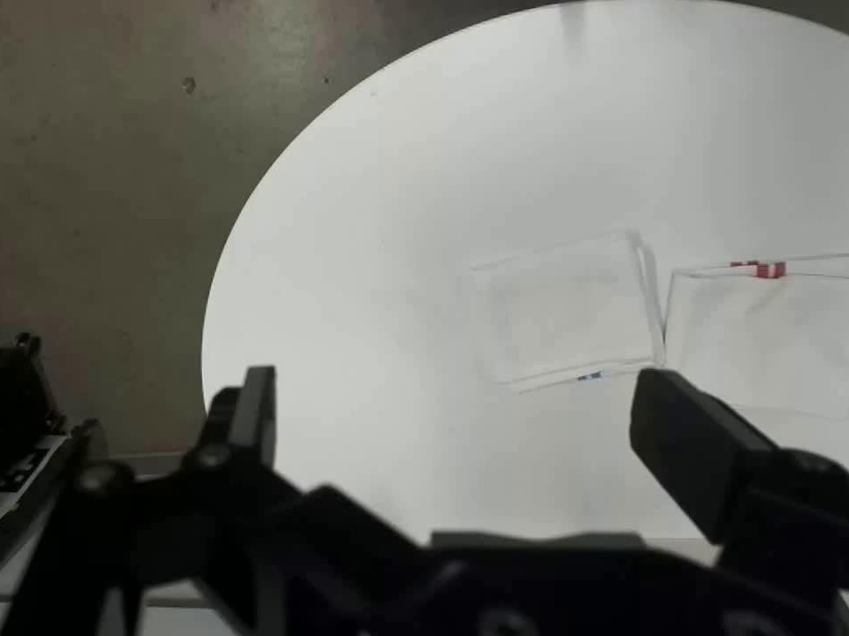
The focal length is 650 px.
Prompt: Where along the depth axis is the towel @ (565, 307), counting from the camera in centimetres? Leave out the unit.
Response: 71.8

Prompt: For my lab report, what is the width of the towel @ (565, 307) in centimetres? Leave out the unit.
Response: 19.1

